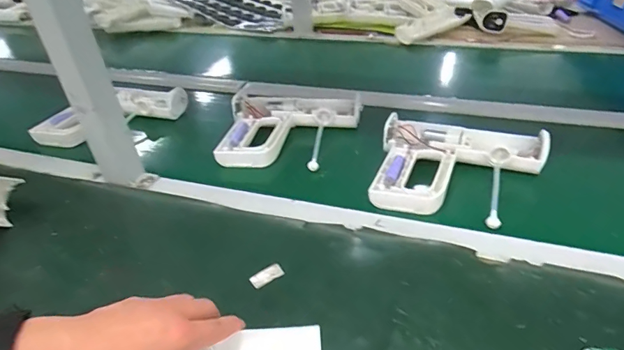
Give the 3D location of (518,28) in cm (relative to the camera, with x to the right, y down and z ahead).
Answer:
(50.1, -35.6, 102.1)

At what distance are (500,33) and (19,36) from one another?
4.968ft

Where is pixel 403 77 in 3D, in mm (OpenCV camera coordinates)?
(237, -253, 1088)

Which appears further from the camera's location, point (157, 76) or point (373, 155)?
point (157, 76)

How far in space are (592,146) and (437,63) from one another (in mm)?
438

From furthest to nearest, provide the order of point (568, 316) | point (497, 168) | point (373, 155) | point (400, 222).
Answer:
point (373, 155) → point (497, 168) → point (400, 222) → point (568, 316)

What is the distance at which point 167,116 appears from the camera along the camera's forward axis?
79.1cm

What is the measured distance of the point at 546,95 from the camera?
101.8 cm

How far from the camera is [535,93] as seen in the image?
40.41 inches

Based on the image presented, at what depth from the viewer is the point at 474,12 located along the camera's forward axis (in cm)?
110.6

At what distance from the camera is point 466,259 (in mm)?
439

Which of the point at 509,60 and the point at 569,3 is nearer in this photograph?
the point at 509,60

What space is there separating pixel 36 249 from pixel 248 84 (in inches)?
21.05

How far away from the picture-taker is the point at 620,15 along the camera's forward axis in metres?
1.001

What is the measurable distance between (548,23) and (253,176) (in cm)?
84.3

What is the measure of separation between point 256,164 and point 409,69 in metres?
0.621

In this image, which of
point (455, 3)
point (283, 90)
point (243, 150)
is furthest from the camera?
point (455, 3)

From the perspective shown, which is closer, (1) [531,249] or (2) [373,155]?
(1) [531,249]

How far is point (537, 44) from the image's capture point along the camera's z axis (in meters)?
1.016

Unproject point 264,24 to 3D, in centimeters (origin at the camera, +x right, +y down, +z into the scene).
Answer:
(-15.0, -47.8, 134.0)

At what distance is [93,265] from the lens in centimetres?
51.3

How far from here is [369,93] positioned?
0.779 m

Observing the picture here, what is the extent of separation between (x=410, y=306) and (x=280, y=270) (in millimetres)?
139
